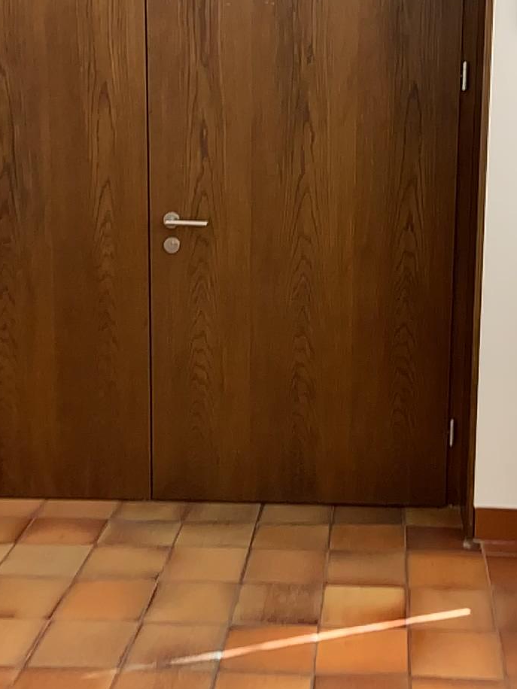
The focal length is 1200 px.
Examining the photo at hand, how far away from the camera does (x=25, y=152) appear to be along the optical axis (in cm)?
409

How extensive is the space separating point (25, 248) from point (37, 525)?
0.93m

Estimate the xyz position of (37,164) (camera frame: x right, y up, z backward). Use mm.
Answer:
(-743, 610, -4092)

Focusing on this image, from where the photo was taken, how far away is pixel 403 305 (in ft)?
13.4

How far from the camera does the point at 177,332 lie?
165 inches

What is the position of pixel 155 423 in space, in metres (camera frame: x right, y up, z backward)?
(-0.36, -0.27, -4.28)

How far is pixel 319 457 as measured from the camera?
4257 mm

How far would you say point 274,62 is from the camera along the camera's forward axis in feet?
12.9

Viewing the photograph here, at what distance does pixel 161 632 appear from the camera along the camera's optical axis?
132 inches

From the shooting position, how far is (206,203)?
4.07 metres

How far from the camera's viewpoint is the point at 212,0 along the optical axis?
389 centimetres

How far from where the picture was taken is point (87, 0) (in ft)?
12.9

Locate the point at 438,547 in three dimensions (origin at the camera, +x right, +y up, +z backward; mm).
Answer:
(576, -651, -3881)
